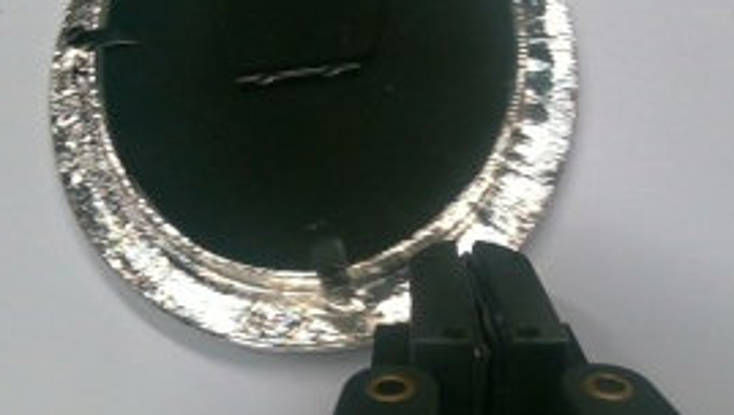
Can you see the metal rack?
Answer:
No.
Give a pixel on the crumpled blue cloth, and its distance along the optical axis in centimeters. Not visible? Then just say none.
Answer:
none
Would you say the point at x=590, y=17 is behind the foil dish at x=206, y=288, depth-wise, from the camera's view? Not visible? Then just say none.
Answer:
Yes.
